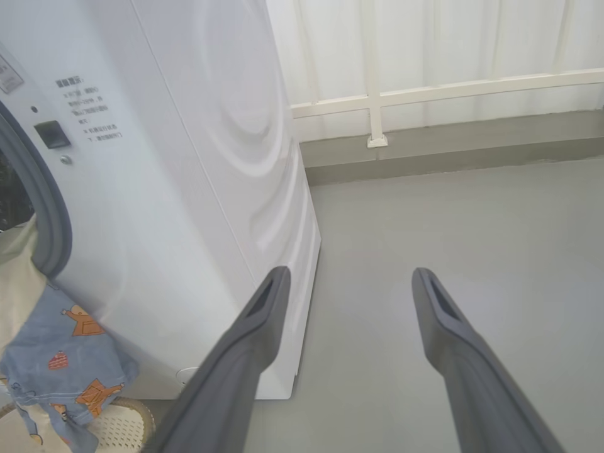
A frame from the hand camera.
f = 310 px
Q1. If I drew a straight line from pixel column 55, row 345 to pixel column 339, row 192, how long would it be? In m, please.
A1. 0.874 m

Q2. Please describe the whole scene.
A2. A white front-loading washer stands on a smooth grey floor at the left, with printed blue cloth hanging from its round opening over a cream basket. Behind it, a pale railing runs along a low grey kerb. Two dark grey gripper fingers reach in from the bottom, and the floor on the right is empty.

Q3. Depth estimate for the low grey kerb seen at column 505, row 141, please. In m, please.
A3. 0.971 m

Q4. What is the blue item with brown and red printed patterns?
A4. It is a piece of patterned fabric, perhaps clothing or bedding.

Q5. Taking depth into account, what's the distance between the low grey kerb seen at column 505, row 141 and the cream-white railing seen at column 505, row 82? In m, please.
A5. 0.201 m

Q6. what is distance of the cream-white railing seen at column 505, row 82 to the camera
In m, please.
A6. 0.983 m

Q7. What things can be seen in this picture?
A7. A front-loading washing machine, some cloth, a woven basket, a railing, a low kerb, a grey floor and two gripper fingers are in view.

